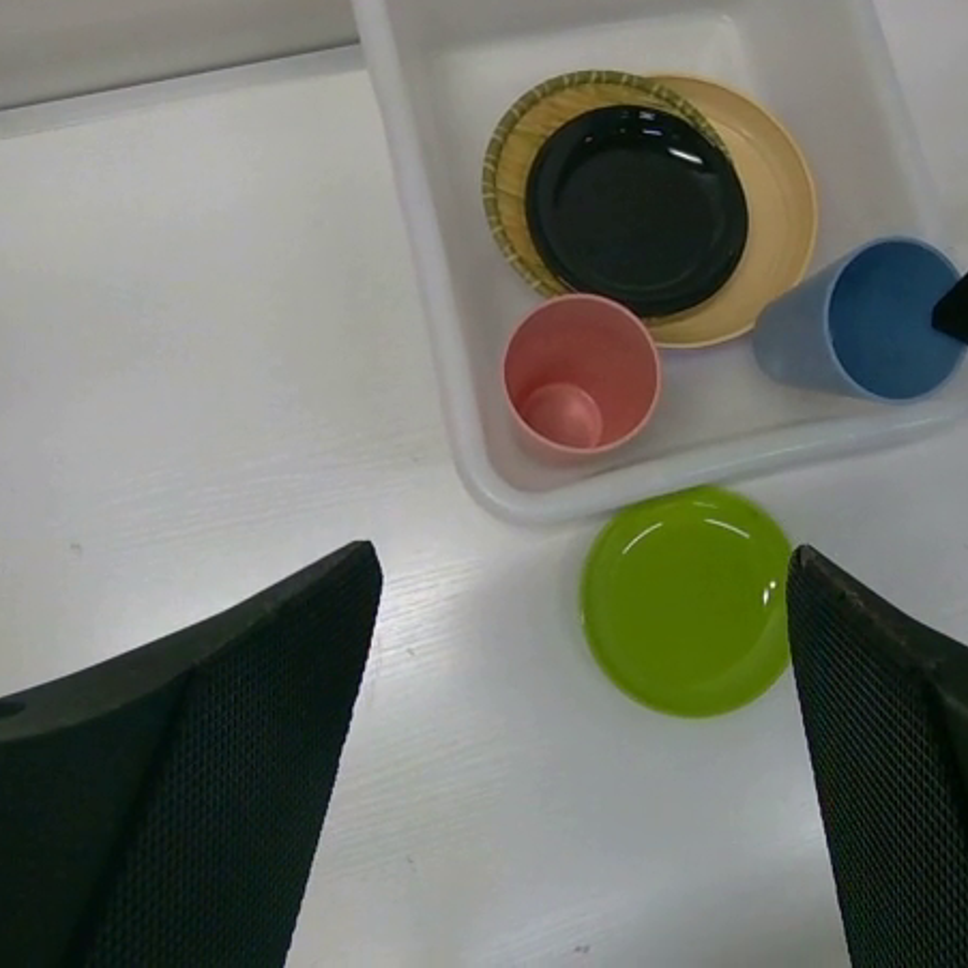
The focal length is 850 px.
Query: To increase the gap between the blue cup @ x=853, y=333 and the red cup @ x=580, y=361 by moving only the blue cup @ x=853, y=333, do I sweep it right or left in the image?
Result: right
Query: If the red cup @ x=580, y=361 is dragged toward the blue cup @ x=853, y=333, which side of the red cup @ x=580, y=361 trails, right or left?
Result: left
